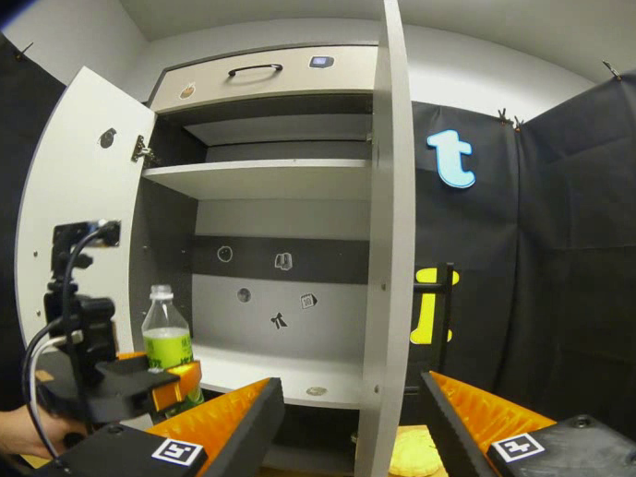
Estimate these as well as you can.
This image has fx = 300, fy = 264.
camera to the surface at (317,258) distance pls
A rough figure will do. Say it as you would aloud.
Seven hundred thirty-two millimetres.
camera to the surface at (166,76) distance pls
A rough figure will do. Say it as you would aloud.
Five hundred forty-one millimetres.
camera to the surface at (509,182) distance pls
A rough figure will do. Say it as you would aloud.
One thousand forty-three millimetres.
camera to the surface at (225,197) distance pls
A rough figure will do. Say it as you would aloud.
Seven hundred fifty-two millimetres.
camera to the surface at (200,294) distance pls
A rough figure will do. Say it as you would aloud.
Seven hundred forty-nine millimetres.
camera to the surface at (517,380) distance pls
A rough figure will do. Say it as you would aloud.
Seven hundred ninety-eight millimetres.
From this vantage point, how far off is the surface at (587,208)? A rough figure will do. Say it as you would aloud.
Six hundred fifty-five millimetres.
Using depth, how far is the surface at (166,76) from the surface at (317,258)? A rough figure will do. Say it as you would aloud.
Six hundred forty-six millimetres.
